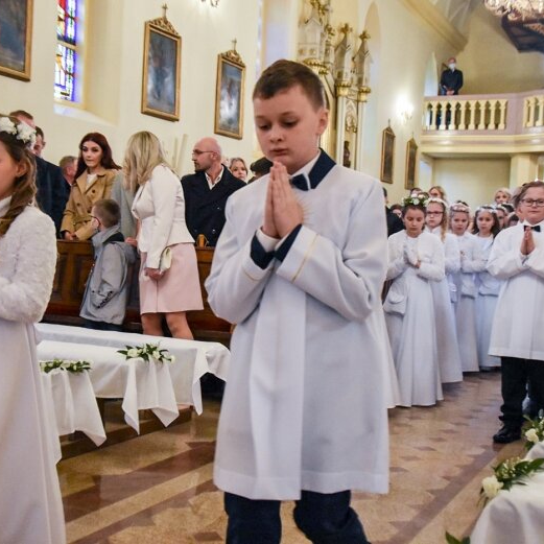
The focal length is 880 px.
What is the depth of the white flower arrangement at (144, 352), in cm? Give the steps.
Endpoints: (116, 351), (172, 356)
Physical span ≈ 33.2 cm
Apparent span = √((172 − 116)² + (356 − 351)²) = 56 px
Depth = focal length × physical span ÷ apparent span = 880 × 33.2 ÷ 56 = 521.7 cm
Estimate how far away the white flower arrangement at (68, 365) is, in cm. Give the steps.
Endpoints: (39, 365), (90, 366)
Physical span ≈ 26.1 cm
Apparent span = √((90 − 39)² + (366 − 365)²) = 51 px
Depth = focal length × physical span ÷ apparent span = 880 × 26.1 ÷ 51 = 450.4 cm
